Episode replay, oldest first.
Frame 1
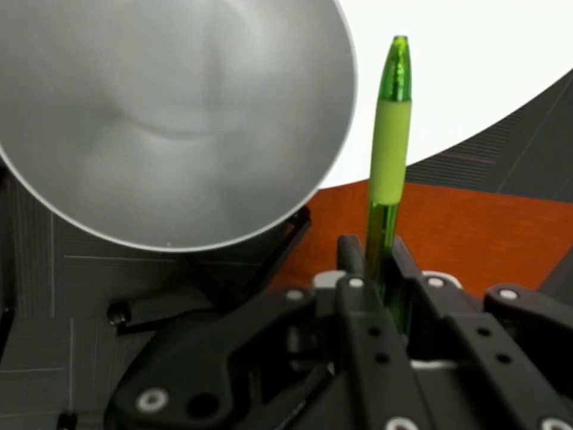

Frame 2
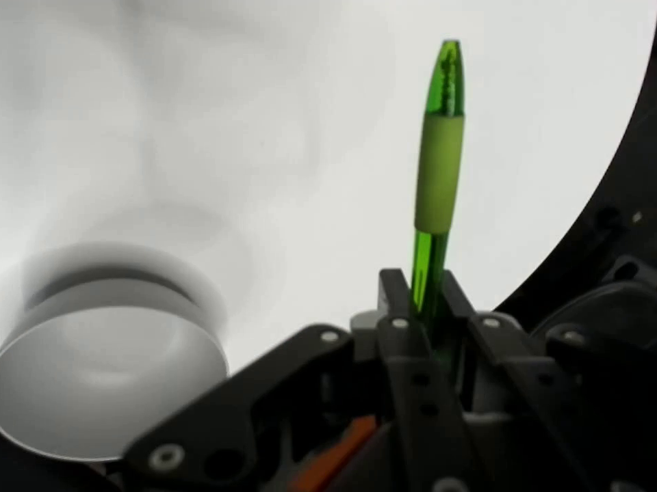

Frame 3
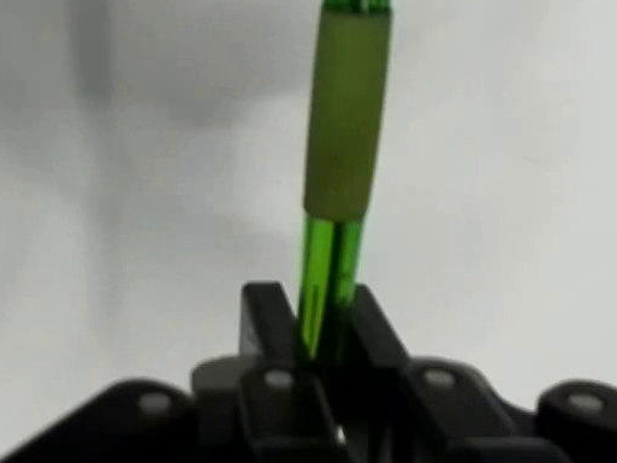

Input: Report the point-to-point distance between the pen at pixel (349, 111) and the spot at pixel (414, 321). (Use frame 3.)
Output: ~18.2 centimeters.
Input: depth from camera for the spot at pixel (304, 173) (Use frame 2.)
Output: ~39.0 centimeters.
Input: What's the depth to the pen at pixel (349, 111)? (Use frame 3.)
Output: ~12.8 centimeters.
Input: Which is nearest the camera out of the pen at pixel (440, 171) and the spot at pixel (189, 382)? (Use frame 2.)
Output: The pen at pixel (440, 171).
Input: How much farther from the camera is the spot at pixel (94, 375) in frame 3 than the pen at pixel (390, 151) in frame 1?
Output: 16.5 centimeters.
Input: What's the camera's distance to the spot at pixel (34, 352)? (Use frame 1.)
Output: ~138.6 centimeters.
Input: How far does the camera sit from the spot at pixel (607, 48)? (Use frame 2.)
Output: ~40.2 centimeters.
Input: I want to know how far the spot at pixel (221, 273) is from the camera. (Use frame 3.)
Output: ~28.4 centimeters.
